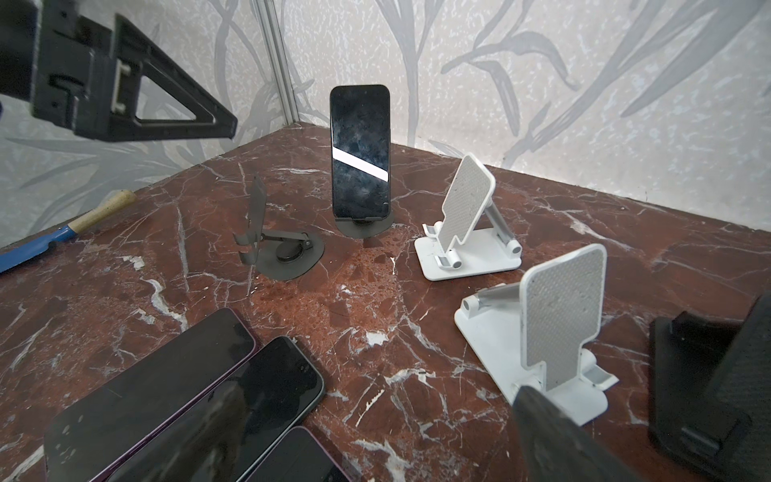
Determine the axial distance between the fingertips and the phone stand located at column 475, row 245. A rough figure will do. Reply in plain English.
The fingertips would come level with the phone stand located at column 475, row 245 after a forward move of 22 centimetres.
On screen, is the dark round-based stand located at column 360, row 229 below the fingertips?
No.
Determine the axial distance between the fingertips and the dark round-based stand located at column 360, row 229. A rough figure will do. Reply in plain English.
The fingertips would come level with the dark round-based stand located at column 360, row 229 after a forward move of 28 centimetres.
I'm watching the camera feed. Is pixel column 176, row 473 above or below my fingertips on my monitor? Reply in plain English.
Pixel column 176, row 473 appears below the fingertips in the photo.
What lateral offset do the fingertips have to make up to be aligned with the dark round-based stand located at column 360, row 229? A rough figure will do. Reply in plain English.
Lining my fingers up with the dark round-based stand located at column 360, row 229 takes a sideways move of 3 centimetres left.
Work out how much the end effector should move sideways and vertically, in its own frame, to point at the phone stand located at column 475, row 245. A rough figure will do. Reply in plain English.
In gripper coordinates, pointing the fingers straight at the phone stand located at column 475, row 245 calls for a shift of 11 centimetres right and 6 centimetres down.
